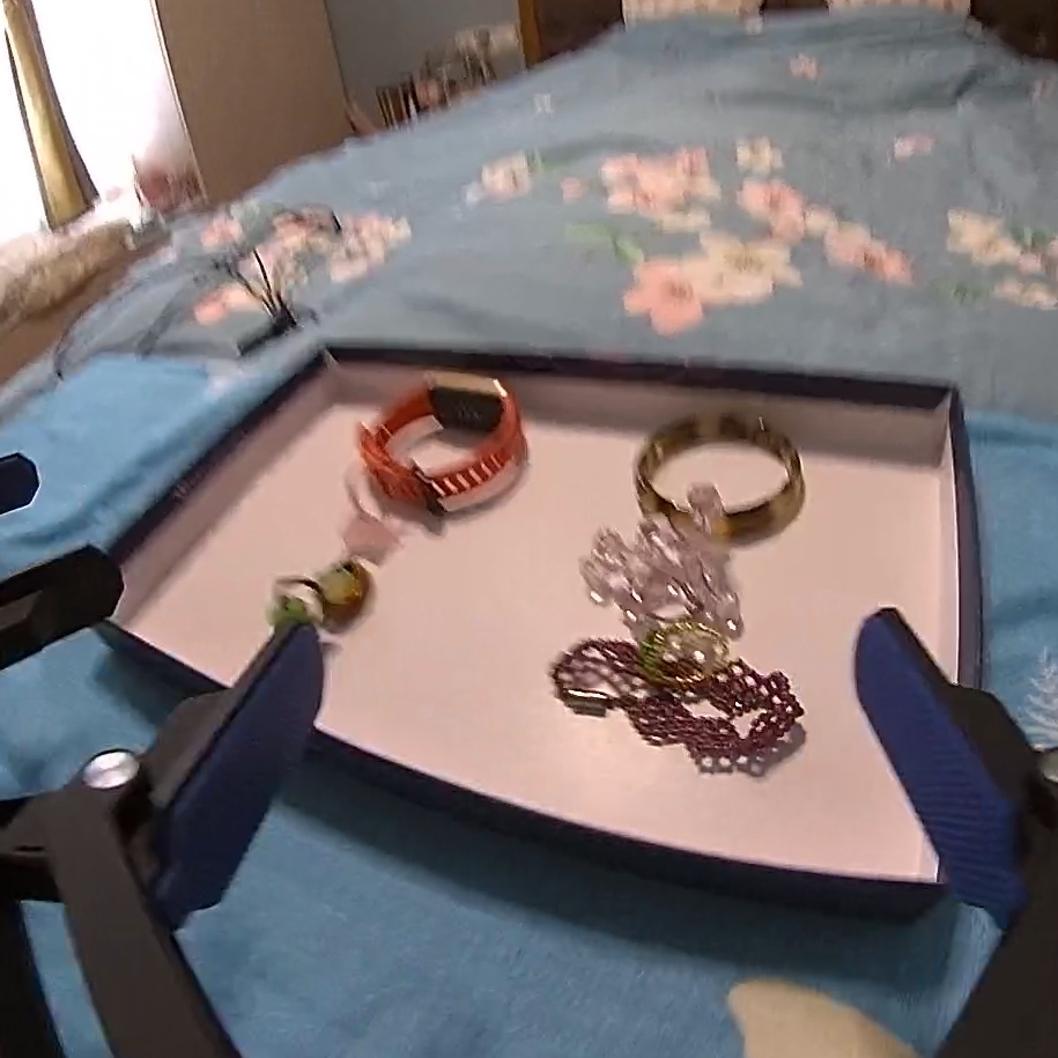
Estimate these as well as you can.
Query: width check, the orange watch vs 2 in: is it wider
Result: yes
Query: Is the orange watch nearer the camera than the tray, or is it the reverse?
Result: It looks like the tray is nearer.
